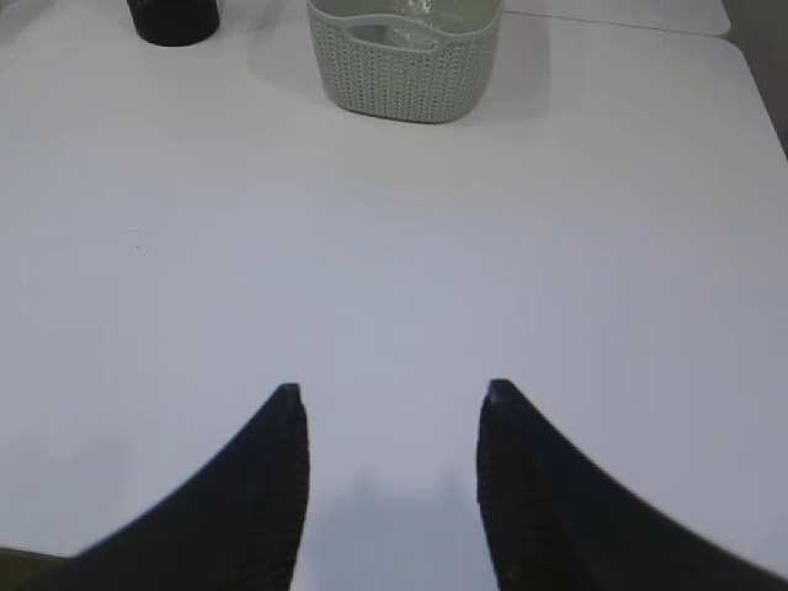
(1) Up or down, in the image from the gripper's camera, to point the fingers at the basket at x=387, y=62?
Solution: Up
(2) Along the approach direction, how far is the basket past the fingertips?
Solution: 15.4 inches
